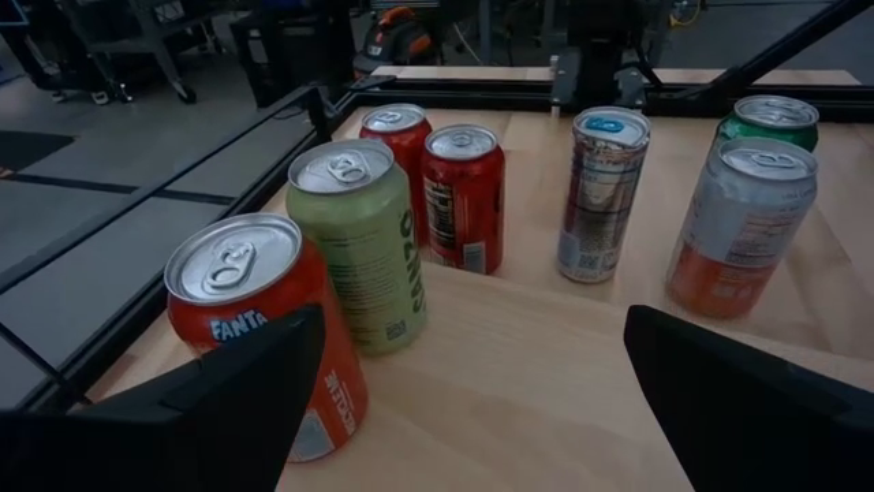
Operator: how far do I still have to push forward to be even with the red Zero can at column 462, row 161
A: 221 millimetres B: 109 millimetres
Robot: A
Operator: In which direction and by how much should the end effector translate sideways to align with the green can at column 347, row 200?
A: 55 millimetres to the left B: 55 millimetres to the right
Robot: A
Operator: Measured only along the gripper's pointing direction, how far away from the fingertips is the green can at column 347, row 200?
A: 59 millimetres B: 111 millimetres C: 210 millimetres D: 31 millimetres
Robot: B
